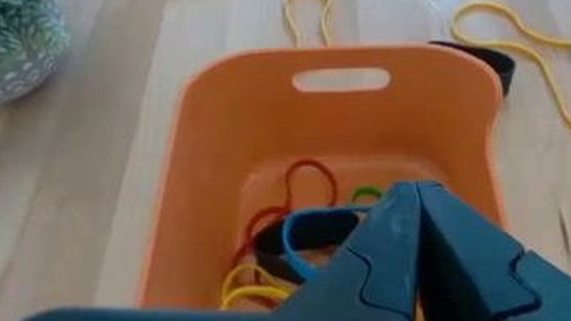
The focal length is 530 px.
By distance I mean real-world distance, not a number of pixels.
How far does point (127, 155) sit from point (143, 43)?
0.093 meters

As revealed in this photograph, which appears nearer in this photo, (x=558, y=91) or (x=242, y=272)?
(x=242, y=272)

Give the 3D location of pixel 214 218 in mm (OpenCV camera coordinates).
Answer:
(-33, 27, 266)

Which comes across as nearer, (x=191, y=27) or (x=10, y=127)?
(x=10, y=127)

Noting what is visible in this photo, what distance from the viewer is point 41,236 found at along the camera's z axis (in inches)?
11.78

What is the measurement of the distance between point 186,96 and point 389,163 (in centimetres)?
12.1

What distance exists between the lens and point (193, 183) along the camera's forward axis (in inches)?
9.60

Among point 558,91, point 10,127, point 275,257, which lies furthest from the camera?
point 10,127

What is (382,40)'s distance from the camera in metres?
0.356

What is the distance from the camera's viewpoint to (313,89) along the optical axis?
10.50 inches

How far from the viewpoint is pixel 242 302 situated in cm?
26.5

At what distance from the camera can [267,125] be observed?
28.1 centimetres

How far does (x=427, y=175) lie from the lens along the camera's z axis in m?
0.291

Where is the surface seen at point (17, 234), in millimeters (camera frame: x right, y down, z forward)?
(-138, 38, 301)

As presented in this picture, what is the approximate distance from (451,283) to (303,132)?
217 mm

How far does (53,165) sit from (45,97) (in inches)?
2.16

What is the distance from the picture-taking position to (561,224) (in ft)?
0.883

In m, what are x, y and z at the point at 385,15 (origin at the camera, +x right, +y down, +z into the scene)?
(0.072, -0.104, 0.369)

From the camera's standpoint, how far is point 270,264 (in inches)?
9.97

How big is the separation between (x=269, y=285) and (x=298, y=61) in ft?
0.352

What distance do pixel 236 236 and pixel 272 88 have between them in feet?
0.259

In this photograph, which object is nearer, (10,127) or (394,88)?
(394,88)

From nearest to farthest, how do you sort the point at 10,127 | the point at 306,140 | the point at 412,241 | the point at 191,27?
1. the point at 412,241
2. the point at 306,140
3. the point at 10,127
4. the point at 191,27
